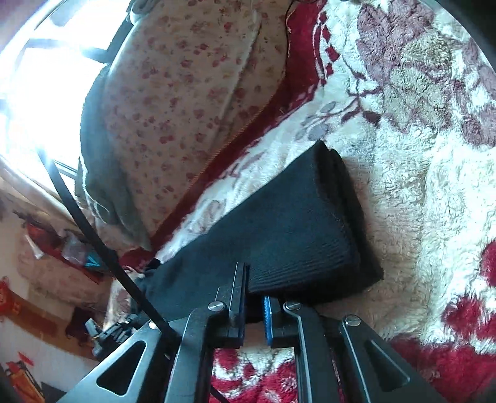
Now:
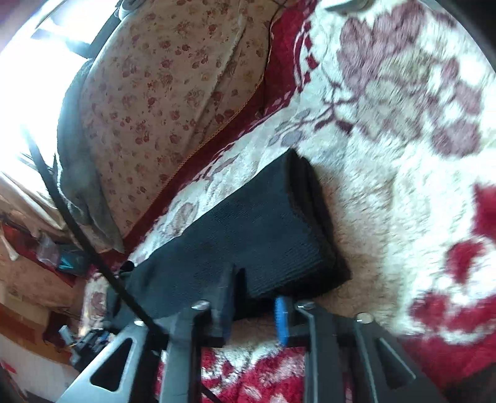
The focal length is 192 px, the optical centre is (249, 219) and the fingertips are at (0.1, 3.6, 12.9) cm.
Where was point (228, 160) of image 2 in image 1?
[254, 156]
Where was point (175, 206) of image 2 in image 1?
[202, 204]
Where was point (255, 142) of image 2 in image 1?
[282, 137]
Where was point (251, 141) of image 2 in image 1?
[277, 136]
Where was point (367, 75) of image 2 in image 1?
[390, 62]
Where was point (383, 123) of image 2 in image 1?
[411, 112]
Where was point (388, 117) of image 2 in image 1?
[415, 106]
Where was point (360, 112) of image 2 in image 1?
[387, 102]
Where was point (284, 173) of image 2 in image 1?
[313, 164]
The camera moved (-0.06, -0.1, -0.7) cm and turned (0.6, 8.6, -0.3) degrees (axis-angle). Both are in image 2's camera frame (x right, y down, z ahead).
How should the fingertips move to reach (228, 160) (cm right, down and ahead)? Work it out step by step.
Match in image 1: (254, 156)
Lens distortion: small
With the camera's turn undone = (254, 156) rotated by (-0.6, -8.6, 0.3) degrees = (225, 158)
Parallax in x = 225 − 228 = -3 px, too small to triangulate
Estimated depth ≈ 28.6 cm
Right of the camera ≈ -3.4 cm
Down from the camera ≈ -9.2 cm
From the fingertips = (right, down, depth) − fingertips = (-3.4, -9.2, 28.6) − (0.1, 3.6, 12.9) = (-3.5, -12.8, 15.7) cm
Would closing now pinch that exact spot? no
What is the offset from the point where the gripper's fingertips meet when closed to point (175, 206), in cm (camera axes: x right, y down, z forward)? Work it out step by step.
Match in image 1: (202, 204)
Lens distortion: small
With the camera's turn undone = (202, 204) rotated by (-0.6, -8.6, 0.3) degrees = (170, 205)
Parallax in x = 170 − 175 = -5 px, too small to triangulate
Estimated depth ≈ 34.1 cm
Right of the camera ≈ -14.1 cm
Down from the camera ≈ -2.5 cm
From the fingertips = (right, down, depth) − fingertips = (-14.1, -2.5, 34.1) − (0.1, 3.6, 12.9) = (-14.2, -6.1, 21.2) cm
Would closing now pinch that exact spot? no
